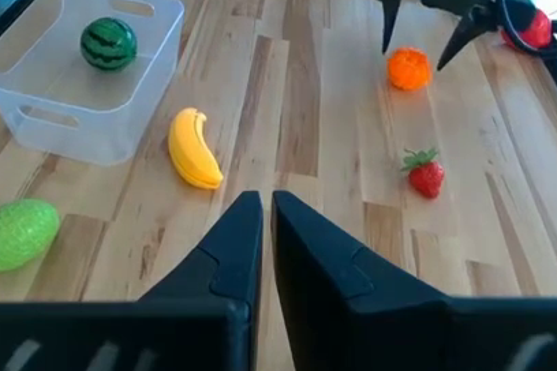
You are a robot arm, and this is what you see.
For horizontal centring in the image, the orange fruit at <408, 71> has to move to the left.
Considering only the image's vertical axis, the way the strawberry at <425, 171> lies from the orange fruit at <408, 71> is down.
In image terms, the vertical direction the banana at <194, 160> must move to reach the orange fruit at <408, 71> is up.
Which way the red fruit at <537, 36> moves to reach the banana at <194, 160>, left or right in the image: left.
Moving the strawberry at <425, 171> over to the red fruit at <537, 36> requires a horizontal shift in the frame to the right.
